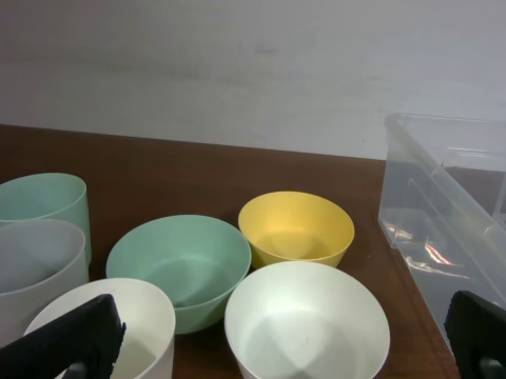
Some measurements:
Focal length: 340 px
To be level with the yellow bowl at (297,227), the gripper must still advance 0.277 meters.
The gap between the jaw tips and the teal bowl at (185,253) is about 0.274 meters.
Looking down the gripper's axis, the fingertips are behind the green cup at (39,196) by 0.203 meters.
The planar move that aligns the end effector with the white bowl at (309,330) is 0.018 meters to the right and 0.159 meters down.
The arm's lateral step to align the jaws with the green cup at (39,196) is 0.226 meters to the left.
The gripper's remaining advance to be level with the white bowl at (309,330) is 0.135 meters.
Compared with the fingertips, the yellow bowl at (297,227) sits off to the side by 0.012 meters to the right.
